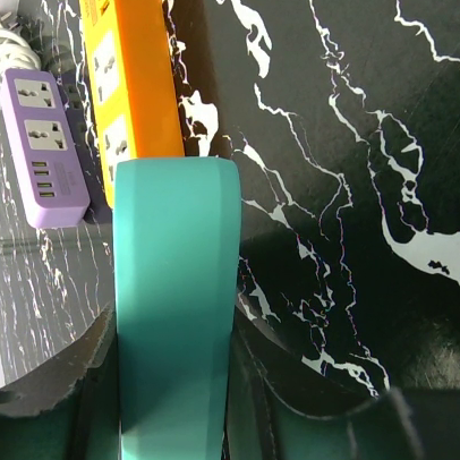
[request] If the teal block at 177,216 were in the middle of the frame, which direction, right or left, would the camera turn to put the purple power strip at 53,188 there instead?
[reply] Left.
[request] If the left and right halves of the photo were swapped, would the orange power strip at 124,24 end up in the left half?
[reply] No.
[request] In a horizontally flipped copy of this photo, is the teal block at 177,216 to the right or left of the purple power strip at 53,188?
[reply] Left.
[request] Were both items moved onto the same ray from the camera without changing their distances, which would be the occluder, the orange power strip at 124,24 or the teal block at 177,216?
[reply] The teal block.
